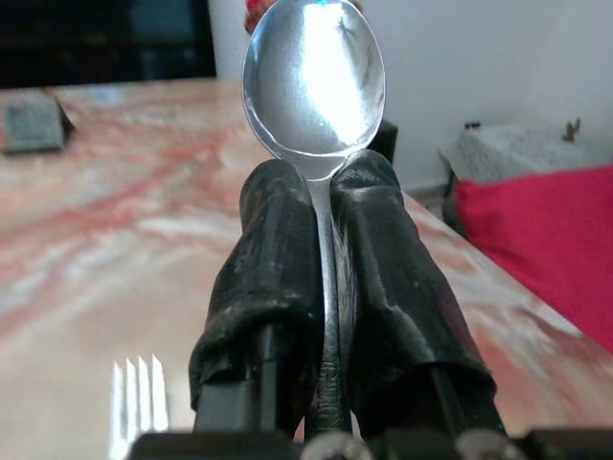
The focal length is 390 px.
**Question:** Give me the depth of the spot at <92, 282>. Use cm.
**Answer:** 26.1cm

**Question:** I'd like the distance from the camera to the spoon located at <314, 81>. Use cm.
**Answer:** 10.9cm

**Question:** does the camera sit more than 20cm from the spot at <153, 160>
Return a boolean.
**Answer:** true

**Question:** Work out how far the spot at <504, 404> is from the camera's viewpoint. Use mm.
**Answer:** 196mm

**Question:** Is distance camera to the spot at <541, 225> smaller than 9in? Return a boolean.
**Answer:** false

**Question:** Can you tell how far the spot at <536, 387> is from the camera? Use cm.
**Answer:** 20.5cm

